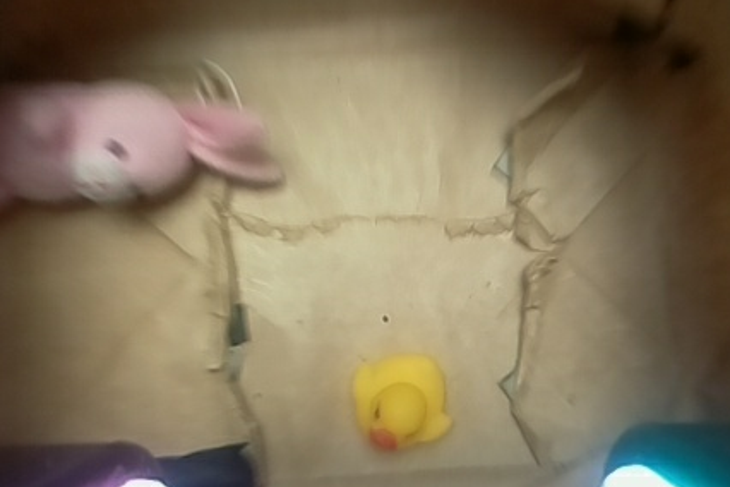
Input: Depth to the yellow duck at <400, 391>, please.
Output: 18.2 centimeters.
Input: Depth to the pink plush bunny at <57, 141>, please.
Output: 16.6 centimeters.
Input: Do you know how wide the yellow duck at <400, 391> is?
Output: 3.1 centimeters.
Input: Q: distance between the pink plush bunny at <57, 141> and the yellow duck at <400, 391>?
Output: 13.1 centimeters.
